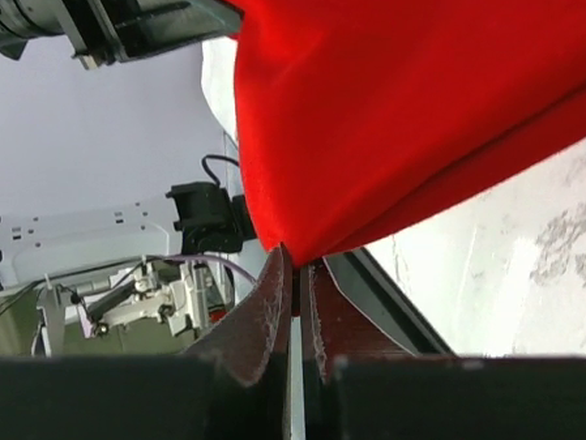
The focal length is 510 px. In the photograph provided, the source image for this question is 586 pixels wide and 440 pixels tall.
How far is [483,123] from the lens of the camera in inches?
6.37

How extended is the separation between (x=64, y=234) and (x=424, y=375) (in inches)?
22.88

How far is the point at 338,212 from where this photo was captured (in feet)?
0.491

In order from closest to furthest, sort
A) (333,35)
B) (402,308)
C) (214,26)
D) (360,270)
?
1. (333,35)
2. (214,26)
3. (402,308)
4. (360,270)

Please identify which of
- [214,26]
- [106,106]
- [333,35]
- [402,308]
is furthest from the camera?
[106,106]

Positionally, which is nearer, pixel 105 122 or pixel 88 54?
pixel 88 54

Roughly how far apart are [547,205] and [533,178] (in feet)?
0.056

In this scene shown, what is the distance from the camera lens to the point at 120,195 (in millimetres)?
933

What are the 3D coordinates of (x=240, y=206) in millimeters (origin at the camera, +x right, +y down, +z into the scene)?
(-66, -18, 656)

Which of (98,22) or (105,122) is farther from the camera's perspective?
(105,122)

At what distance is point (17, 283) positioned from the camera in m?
0.549

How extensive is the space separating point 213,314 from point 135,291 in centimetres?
24.6

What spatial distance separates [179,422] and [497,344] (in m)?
0.343

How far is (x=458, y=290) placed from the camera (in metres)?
0.365

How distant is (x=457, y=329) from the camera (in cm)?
37.8

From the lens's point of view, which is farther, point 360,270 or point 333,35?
point 360,270

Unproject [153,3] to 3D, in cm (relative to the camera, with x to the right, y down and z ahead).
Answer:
(-8.5, -13.1, 30.3)

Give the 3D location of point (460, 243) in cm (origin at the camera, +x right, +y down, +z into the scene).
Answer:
(11.6, 1.6, 35.2)

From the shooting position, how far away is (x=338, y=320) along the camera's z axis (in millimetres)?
92

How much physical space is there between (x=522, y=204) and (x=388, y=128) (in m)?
0.155

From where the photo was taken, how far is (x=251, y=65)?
0.744 feet

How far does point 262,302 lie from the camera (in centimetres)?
10.2

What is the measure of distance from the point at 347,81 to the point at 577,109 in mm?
80
